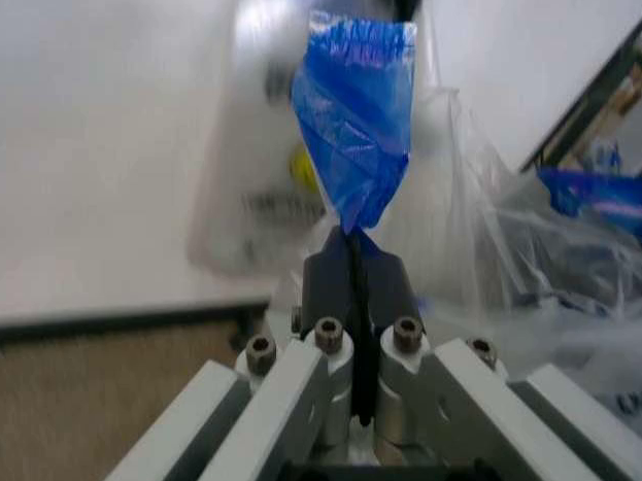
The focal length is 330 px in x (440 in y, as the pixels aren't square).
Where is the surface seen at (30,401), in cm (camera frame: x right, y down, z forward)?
(-45.2, 18.7, 50.9)

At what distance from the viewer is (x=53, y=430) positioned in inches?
19.80

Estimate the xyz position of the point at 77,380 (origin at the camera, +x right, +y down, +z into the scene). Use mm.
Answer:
(-405, 175, 546)

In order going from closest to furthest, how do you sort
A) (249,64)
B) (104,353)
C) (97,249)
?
1. (249,64)
2. (97,249)
3. (104,353)

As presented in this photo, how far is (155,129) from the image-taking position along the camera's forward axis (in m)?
0.393

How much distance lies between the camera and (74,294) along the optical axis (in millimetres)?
514

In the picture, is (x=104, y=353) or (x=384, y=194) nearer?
(x=384, y=194)

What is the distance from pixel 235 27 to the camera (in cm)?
32.3

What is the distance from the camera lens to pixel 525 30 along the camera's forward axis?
0.494 meters

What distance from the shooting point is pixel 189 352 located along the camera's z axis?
644mm

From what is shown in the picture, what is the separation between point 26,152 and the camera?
0.359 metres

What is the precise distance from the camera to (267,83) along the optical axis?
1.172 ft

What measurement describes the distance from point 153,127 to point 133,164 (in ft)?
0.167

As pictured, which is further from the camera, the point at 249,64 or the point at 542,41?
the point at 542,41

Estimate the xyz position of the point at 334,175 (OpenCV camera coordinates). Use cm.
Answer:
(0.5, -1.9, 13.3)

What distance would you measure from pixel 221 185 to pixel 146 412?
0.358 metres

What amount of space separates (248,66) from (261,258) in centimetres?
23.7

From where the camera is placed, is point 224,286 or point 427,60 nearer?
point 427,60

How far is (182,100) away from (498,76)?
47.3 cm

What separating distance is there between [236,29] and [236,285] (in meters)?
0.400

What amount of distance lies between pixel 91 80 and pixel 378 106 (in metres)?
0.341

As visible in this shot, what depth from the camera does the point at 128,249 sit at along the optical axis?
0.496 meters

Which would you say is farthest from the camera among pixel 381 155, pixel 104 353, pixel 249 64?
pixel 104 353
